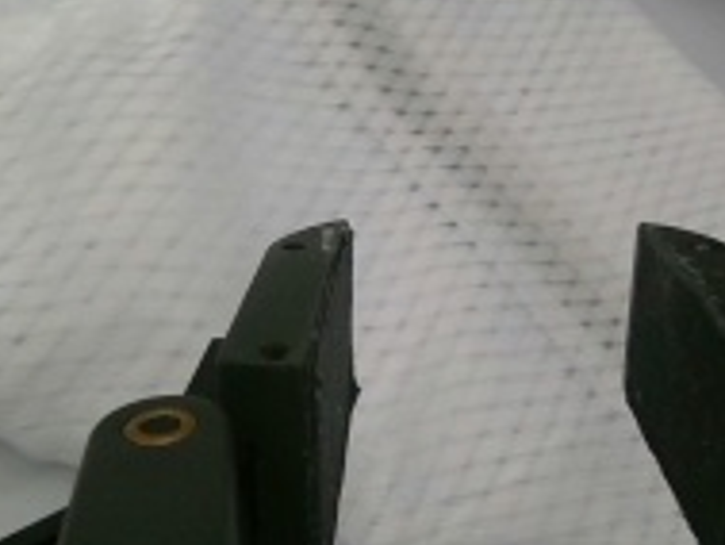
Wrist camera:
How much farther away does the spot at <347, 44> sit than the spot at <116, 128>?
1.2 in
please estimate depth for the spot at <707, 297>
3.4 in
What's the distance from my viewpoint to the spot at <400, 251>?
7.7 in
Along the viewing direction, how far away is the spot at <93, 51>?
7.9 in
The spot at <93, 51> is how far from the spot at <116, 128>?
0.9 in
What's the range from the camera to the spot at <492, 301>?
7.7 in
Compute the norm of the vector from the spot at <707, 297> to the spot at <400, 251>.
4.4 in
